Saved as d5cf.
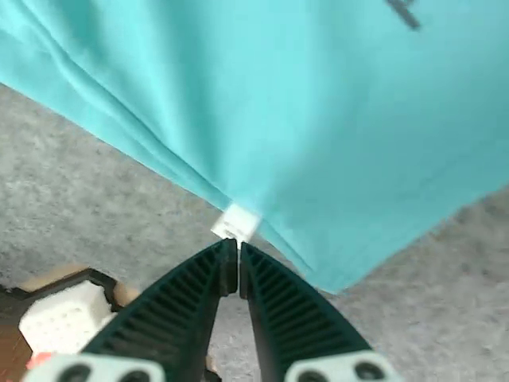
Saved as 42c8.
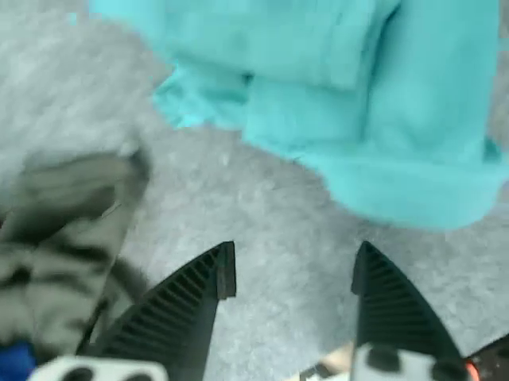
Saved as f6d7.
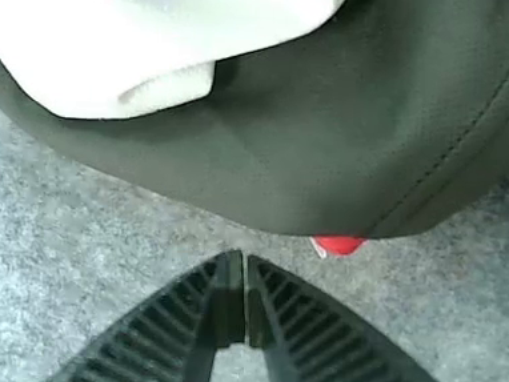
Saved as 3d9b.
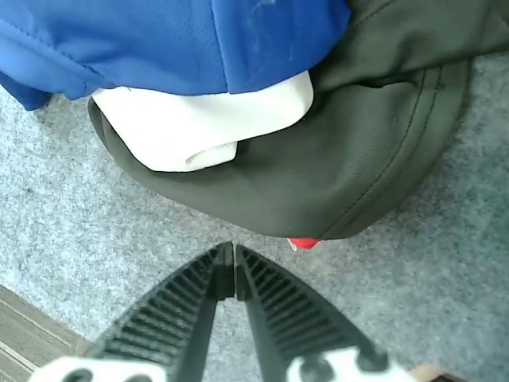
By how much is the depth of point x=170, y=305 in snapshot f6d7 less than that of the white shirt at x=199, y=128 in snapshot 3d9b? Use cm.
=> 3.4
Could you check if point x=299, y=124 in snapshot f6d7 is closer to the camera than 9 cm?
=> No
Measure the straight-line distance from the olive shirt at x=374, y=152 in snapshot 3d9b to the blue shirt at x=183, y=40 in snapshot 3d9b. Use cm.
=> 8.4
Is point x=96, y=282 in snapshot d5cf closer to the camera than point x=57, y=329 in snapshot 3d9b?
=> Yes
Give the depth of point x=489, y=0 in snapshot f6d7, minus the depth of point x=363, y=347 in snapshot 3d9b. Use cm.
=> 5.3
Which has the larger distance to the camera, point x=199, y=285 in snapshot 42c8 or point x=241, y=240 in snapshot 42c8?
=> point x=241, y=240 in snapshot 42c8
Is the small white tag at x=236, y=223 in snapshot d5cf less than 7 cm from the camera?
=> No
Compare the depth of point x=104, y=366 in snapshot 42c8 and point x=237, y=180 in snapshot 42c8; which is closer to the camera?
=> point x=104, y=366 in snapshot 42c8
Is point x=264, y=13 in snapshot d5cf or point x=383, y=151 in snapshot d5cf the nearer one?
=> point x=264, y=13 in snapshot d5cf
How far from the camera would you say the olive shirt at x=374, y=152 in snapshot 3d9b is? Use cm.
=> 14.7
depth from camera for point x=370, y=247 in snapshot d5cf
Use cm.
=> 16.7
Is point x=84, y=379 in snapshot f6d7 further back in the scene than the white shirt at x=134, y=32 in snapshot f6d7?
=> No
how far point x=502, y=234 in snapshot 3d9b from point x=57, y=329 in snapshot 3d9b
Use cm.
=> 134.0
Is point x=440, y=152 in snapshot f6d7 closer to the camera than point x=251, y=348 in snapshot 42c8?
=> Yes
